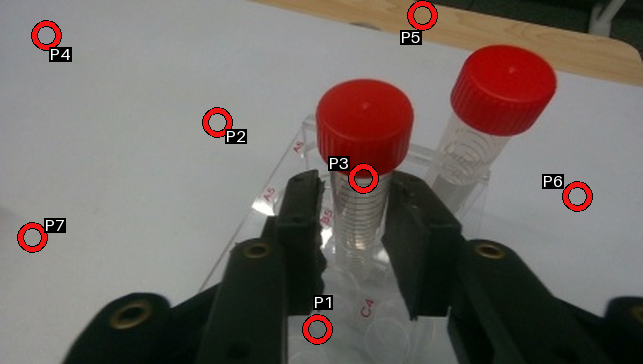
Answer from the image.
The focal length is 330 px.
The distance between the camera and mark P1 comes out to 158 millimetres.
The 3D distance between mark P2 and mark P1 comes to 162 millimetres.
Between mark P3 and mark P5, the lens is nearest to mark P3.
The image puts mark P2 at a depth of 243 millimetres.
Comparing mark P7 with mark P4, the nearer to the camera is mark P7.
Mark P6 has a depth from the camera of 200 millimetres.
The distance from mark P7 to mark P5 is 377 millimetres.
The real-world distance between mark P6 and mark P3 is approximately 199 millimetres.
